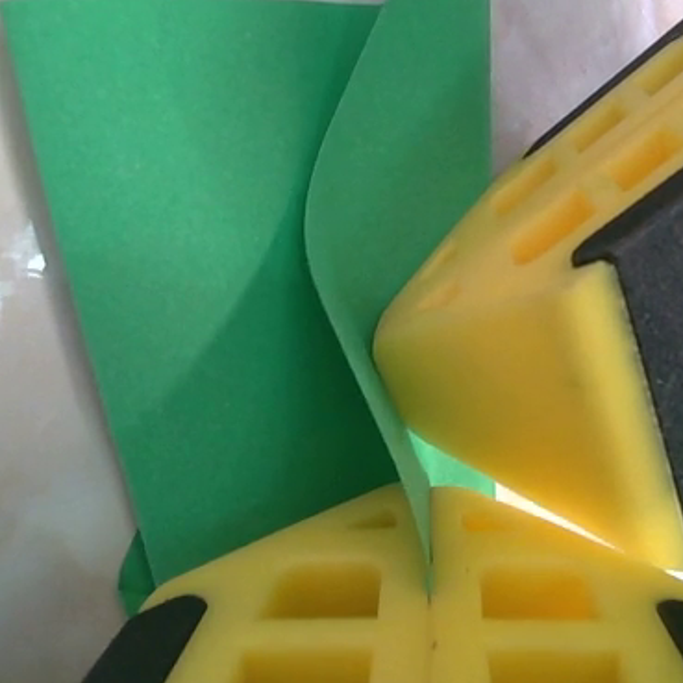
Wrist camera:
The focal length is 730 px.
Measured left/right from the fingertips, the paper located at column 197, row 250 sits 1.0 inches to the left.
